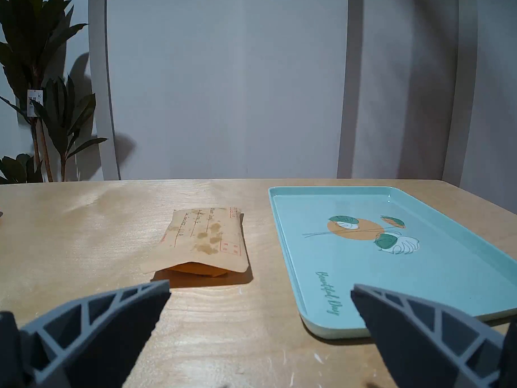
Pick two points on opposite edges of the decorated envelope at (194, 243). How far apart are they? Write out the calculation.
Physical span ≈ 8.8 cm
Edge pixels: (154, 247), (243, 239)
Apparent span = √((243 − 154)² + (247 − 239)²) = 89 px
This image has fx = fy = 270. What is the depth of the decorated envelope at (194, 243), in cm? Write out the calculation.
Distance = focal length × physical span / apparent span = 270 × 8.8 / 89 = 26.7 cm
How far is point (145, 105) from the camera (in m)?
1.530
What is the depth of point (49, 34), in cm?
105.6
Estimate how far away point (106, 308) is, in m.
0.079
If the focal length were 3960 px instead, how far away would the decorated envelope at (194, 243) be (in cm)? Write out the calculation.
Distance = focal length × physical span / apparent span = 3960 × 8.8 / 89 = 391.6 cm
